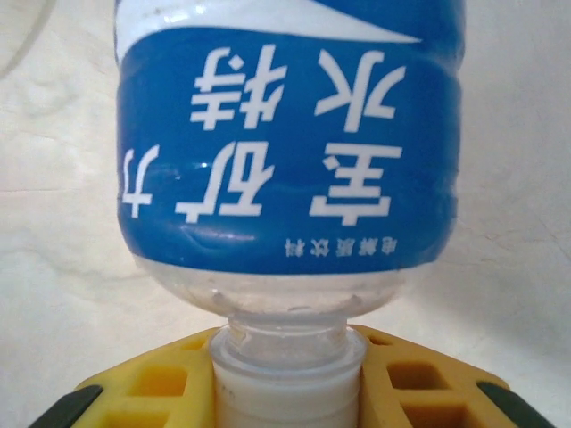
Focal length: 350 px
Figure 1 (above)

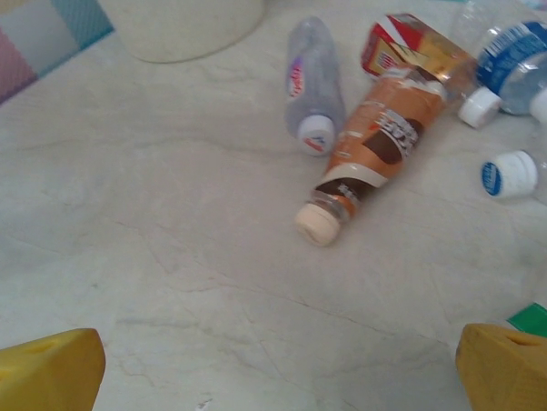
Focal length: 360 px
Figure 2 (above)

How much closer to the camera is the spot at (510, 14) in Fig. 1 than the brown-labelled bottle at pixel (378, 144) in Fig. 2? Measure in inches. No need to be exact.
5 inches
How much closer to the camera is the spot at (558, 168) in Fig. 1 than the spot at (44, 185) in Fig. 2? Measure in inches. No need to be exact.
10 inches
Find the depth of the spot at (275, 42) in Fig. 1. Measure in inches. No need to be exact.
2 inches
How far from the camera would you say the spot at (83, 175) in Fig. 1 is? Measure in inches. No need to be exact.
9 inches
